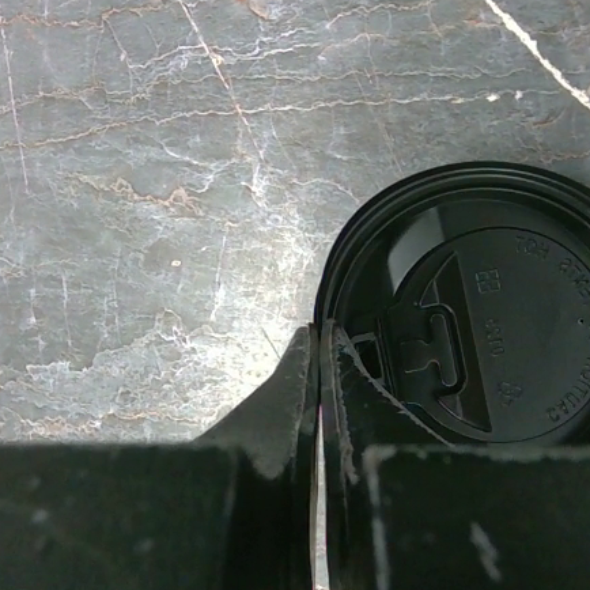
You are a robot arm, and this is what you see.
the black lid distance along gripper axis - 0.6 inches.
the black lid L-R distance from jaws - Right by 1.9 inches.
